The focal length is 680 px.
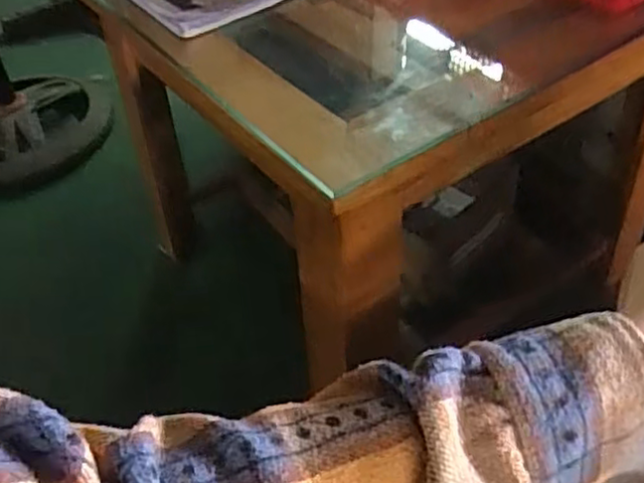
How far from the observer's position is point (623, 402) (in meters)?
0.309

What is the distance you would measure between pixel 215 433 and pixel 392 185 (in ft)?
0.991

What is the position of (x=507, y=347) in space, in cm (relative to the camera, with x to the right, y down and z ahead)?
(8.1, 4.6, 31.9)

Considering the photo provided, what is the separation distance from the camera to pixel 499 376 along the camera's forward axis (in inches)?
12.02

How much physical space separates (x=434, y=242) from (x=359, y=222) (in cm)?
34.7

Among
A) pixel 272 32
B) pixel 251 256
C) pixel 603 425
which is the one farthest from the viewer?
pixel 251 256

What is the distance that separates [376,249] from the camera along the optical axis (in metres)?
0.621

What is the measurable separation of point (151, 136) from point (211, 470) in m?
0.787

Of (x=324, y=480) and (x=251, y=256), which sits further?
(x=251, y=256)

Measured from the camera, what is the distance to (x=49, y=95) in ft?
4.657

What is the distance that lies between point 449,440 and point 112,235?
0.996 metres

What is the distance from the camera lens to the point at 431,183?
60.4 cm

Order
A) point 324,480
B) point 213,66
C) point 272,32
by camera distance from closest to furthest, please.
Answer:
point 324,480 < point 213,66 < point 272,32

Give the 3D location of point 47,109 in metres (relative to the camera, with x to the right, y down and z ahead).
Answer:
(-0.599, -0.287, 1.420)

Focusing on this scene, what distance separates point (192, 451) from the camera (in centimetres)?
28.5

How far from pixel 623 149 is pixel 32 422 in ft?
3.446

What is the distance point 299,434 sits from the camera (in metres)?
0.290

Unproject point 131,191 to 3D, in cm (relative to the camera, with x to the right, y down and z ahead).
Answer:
(-32.2, -8.5, 112.4)

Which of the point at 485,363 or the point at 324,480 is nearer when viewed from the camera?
the point at 324,480

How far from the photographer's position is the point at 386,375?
0.314 m

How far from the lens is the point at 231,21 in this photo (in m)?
0.721

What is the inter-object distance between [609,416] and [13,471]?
0.238 meters

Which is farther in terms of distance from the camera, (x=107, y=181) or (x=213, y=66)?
(x=107, y=181)
